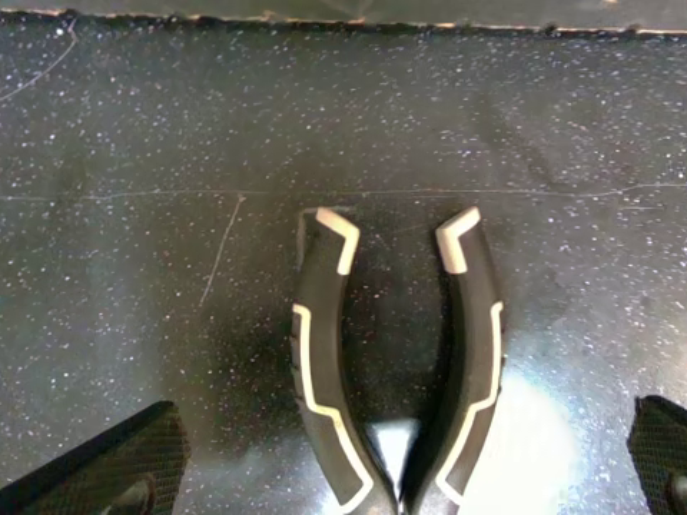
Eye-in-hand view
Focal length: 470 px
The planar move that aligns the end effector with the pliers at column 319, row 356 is 21 millimeters to the left and 1 millimeter up.
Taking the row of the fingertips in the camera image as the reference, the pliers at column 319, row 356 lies above it.
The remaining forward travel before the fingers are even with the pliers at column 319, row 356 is 22 millimeters.
